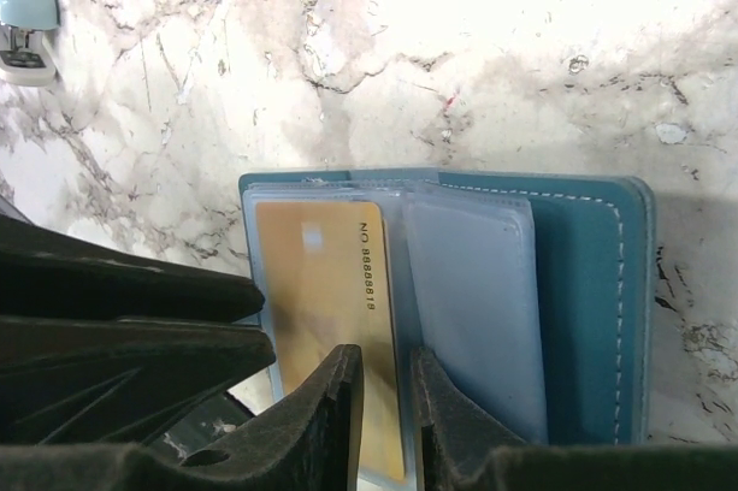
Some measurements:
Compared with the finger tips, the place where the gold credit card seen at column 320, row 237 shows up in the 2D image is higher.
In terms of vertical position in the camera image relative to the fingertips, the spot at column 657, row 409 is further down.
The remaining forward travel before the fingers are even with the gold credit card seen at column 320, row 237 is 31 mm.
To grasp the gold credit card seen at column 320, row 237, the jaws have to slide left.
